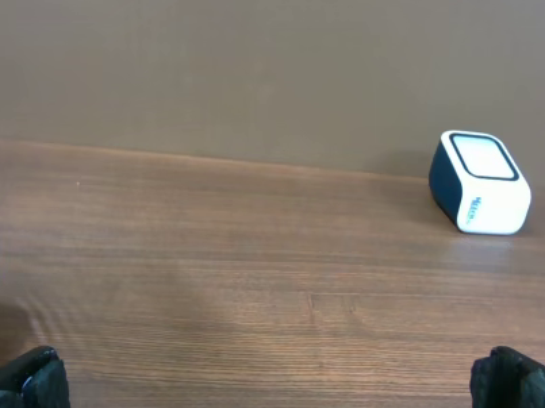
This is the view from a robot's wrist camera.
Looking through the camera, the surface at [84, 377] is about 281mm away.
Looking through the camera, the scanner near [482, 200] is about 501mm away.
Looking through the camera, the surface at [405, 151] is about 637mm away.
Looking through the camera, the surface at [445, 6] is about 542mm away.
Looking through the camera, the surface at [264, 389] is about 291mm away.
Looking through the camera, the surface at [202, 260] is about 408mm away.
